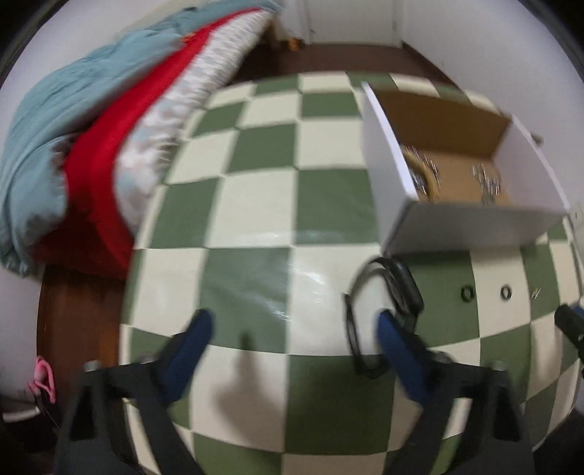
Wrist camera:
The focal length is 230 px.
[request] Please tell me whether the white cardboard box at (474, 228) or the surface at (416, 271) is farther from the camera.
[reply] The surface at (416, 271)
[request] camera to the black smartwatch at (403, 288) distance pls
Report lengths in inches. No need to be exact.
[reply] Around 5 in
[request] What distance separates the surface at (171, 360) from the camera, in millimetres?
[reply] Around 66 mm
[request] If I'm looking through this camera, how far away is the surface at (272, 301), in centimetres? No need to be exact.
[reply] Around 15 cm
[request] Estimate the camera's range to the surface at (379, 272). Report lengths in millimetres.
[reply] Around 152 mm
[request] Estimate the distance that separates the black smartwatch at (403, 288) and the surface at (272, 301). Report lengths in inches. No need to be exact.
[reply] Around 3 in
